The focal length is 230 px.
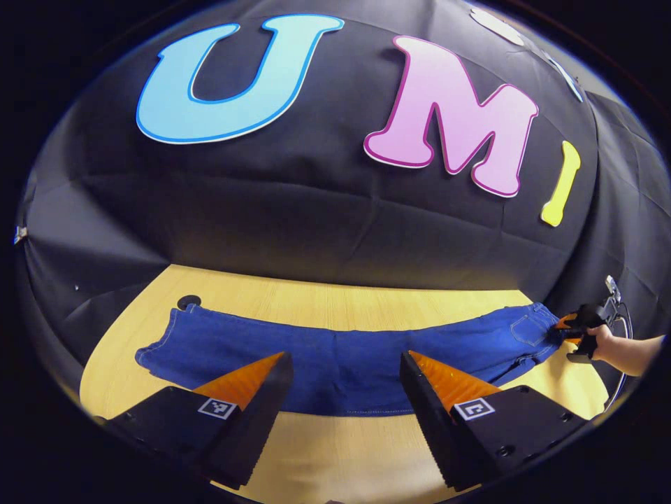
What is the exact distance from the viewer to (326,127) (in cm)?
27.0

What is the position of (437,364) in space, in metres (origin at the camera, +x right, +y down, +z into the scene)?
(0.064, 0.081, 0.115)

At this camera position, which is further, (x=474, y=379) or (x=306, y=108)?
(x=306, y=108)

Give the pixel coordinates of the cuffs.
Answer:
(164, 343)

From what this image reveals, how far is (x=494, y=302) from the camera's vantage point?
1.773 feet

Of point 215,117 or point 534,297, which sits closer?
point 215,117

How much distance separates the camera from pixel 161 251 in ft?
1.373

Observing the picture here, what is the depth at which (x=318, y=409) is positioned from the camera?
0.234 m

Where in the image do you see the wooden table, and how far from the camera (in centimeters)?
(349, 308), 45.3 centimeters

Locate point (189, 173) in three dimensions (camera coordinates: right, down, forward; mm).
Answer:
(-243, -147, 290)

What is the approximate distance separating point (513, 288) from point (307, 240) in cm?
70.8

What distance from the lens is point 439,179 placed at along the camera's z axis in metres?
0.327

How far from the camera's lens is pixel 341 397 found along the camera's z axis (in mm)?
254

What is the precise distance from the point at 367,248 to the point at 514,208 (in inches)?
13.78

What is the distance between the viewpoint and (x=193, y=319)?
328 millimetres

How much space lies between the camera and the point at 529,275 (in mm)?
545

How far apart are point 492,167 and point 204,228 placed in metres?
0.552

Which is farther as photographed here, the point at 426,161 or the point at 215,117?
the point at 426,161

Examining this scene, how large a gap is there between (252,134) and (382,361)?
446mm
